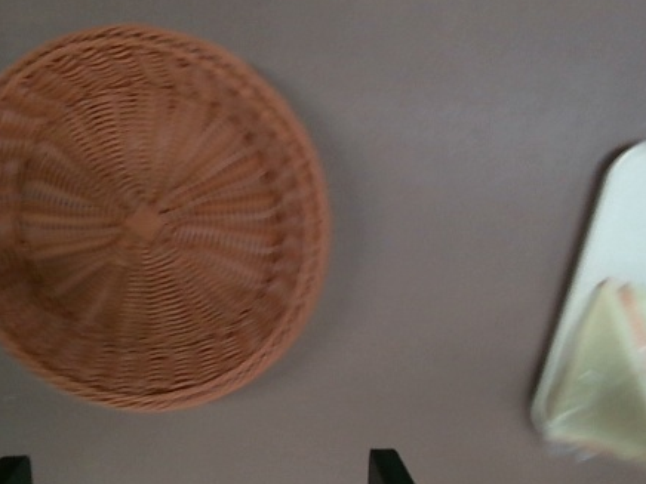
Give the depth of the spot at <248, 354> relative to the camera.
45.1 cm
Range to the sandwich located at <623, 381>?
51.4 cm
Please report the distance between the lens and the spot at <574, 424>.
51.9 cm
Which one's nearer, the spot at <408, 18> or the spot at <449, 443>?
the spot at <408, 18>
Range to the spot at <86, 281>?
47.1 cm
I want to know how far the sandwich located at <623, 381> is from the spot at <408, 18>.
35.9 cm
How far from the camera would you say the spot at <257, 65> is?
45.6 cm
